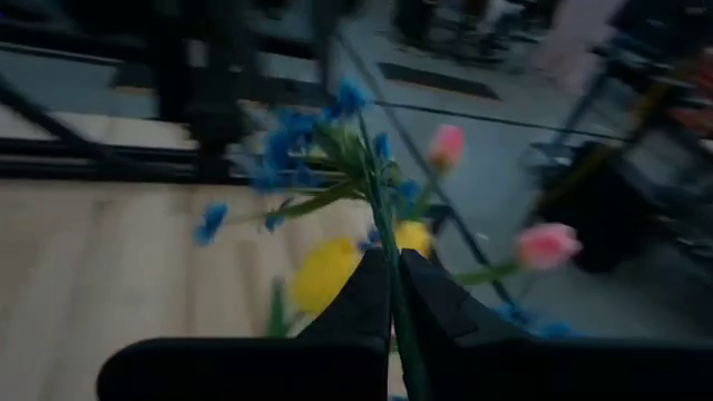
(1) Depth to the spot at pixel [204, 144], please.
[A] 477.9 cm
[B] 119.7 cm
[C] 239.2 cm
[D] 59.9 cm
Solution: [D] 59.9 cm
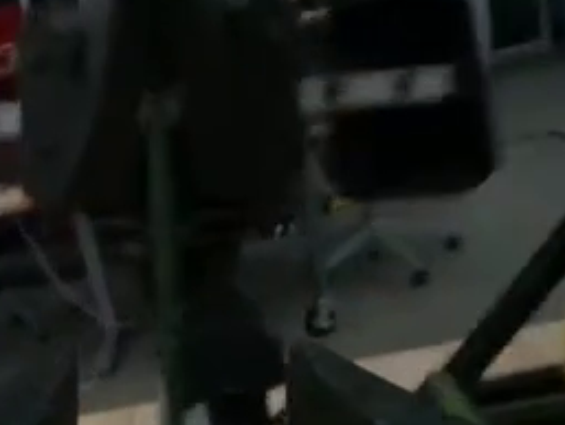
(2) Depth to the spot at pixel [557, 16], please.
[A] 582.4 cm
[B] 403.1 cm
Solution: [A] 582.4 cm
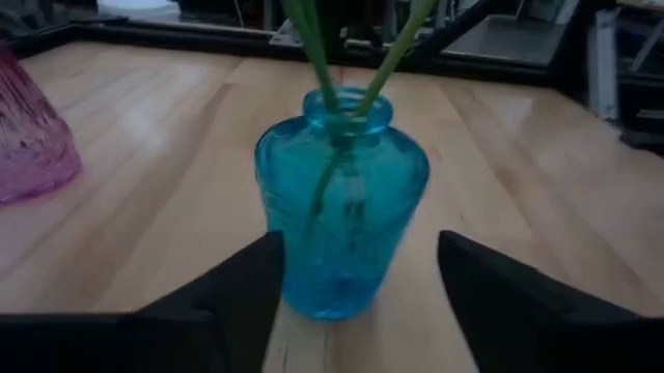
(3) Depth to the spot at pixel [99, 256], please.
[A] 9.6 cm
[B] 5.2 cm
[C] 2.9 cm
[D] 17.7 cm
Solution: [D] 17.7 cm
